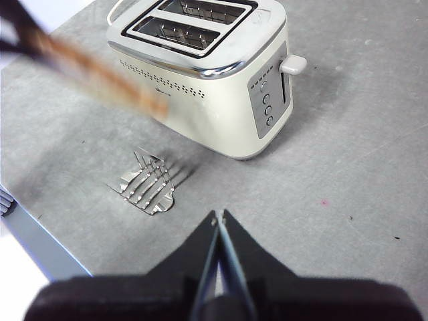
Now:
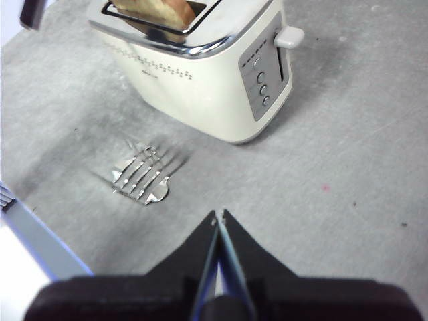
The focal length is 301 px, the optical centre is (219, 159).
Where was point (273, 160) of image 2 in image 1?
[275, 175]
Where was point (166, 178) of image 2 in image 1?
[172, 189]
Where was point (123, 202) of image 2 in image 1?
[129, 212]
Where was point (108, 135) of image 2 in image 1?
[115, 148]
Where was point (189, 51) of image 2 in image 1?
[203, 73]
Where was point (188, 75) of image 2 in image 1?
[201, 94]
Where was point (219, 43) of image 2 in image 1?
[231, 67]
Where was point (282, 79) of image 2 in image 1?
[284, 102]
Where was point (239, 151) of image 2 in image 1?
[242, 166]
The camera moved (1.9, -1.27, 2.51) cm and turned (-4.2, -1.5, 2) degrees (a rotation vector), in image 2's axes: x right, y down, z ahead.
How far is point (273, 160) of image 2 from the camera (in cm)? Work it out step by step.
Same point in image 1: (275, 175)
Lens distortion: small
Without the rotation = (275, 175) rotated by (4.2, 1.5, -2) degrees = (283, 151)
Parallax in x = 283 - 273 = 10 px
Pixels from centre = 283 - 219 = 64 px
Depth = (focal length · move right - pixels from centre · move ahead) / parallax = (301 · 1.9 - 64 · 2.51) / 10 = (571.9 - 160.64) / 10 = 411.26 / 10 = 41.1 cm
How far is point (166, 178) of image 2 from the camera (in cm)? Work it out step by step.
Same point in image 1: (172, 189)
Lens distortion: small
Without the rotation = (172, 189) rotated by (4.2, 1.5, -2) degrees = (181, 168)
Parallax in x = 181 - 166 = 15 px
Pixels from centre = 181 - 219 = -38 px
Depth = (focal length · move right - pixels from centre · move ahead) / parallax = (301 · 1.9 - (-38) · 2.51) / 15 = (571.9 - (-95.38)) / 15 = 667.28 / 15 = 44.5 cm
